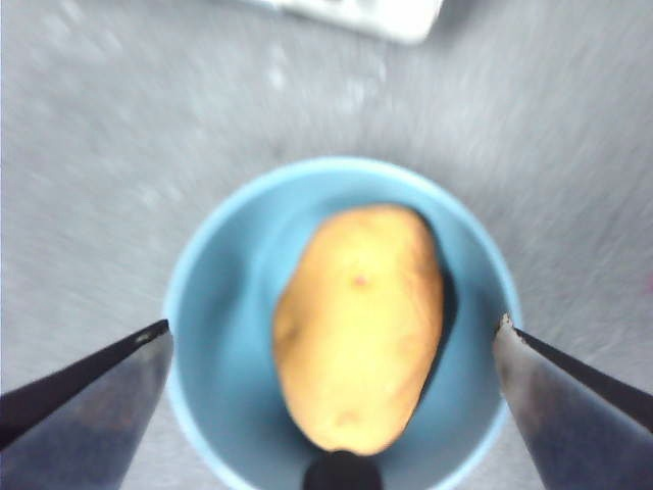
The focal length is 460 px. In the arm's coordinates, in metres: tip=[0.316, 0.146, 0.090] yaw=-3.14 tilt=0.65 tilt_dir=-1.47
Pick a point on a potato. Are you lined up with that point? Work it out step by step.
Potato: pixel (358, 323)
Spot straight below the gripper: (338, 337)
Offset right in the picture ≈ 0.007 m
Offset up in the picture ≈ 0.005 m
Picture right, in the arm's axes = (cos(yaw), sin(yaw)) = (cos(-3.14), sin(-3.14)) = (-1.000, -0.002)
Picture up, in the arm's axes = (-sin(yaw), cos(yaw)) = (0.002, -1.000)
Move = offset right × picture right + offset up × picture up = 0.007 × (-1.000, -0.002) + 0.005 × (0.002, -1.000) = (-0.007, -0.005) m
Target = tip + move = (0.316, 0.146) + (-0.007, -0.005) = (0.309, 0.141) m
Distance to move = √((-0.007)² + (-0.005)²) = 0.009 m
Lined up (within 0.02 m)? 0.009 < 0.02, so yes
